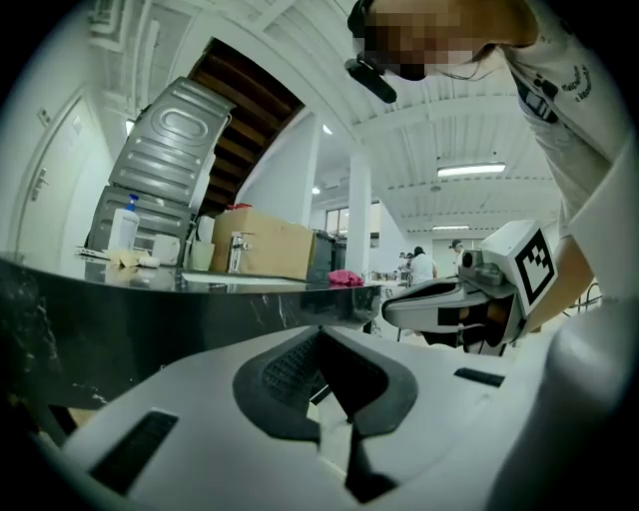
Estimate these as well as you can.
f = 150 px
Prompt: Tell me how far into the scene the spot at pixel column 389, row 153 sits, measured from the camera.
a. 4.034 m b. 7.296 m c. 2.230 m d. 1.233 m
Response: c

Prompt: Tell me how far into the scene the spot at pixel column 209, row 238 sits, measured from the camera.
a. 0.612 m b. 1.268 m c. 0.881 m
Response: b

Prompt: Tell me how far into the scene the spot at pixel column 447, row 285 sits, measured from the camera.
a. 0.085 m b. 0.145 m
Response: b

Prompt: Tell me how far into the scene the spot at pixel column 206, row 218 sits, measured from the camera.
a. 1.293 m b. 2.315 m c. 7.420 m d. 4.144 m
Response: a

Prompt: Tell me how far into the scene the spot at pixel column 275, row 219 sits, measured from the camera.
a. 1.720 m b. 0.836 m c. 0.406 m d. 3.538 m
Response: b

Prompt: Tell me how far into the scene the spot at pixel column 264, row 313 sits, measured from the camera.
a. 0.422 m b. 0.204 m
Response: b

